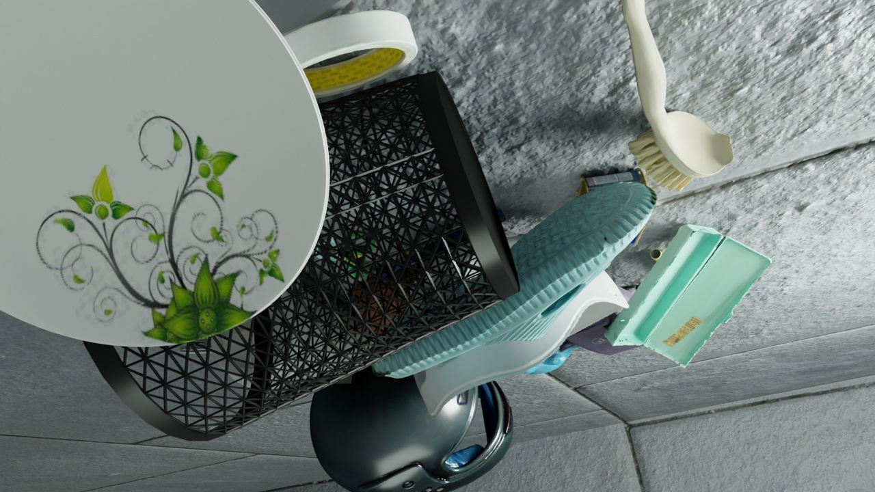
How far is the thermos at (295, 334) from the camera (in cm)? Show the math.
Edges: (240, 383), (389, 281)
True span across the view ≈ 22.4 cm
Span in pixels = √((389 - 240)² + (383 - 281)²) = 181 px
Focal length ≈ 630 px
Distance from the camera = focal length × true span / span in pixels = 630 × 22.4 / 181 = 78.0 cm
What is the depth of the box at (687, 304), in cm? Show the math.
Edges: (604, 335), (770, 261)
True span across the view ≈ 23.2 cm
Span in pixels = √((770 - 604)² + (335 - 261)²) = 182 px
Distance from the camera = focal length × true span / span in pixels = 630 × 23.2 / 182 = 80.3 cm
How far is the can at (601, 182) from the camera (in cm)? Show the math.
Edges: (633, 168), (633, 246)
True span across the view ≈ 7.9 cm
Span in pixels = 246 - 168 = 78 px
Distance from the camera = focal length × true span / span in pixels = 630 × 7.9 / 78 = 63.8 cm
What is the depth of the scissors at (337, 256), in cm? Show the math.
Edges: (314, 251), (368, 277)
True span across the view ≈ 6.8 cm
Span in pixels = √((368 - 314)² + (277 - 251)²) = 60 px
Distance from the camera = focal length × true span / span in pixels = 630 × 6.8 / 60 = 71.4 cm
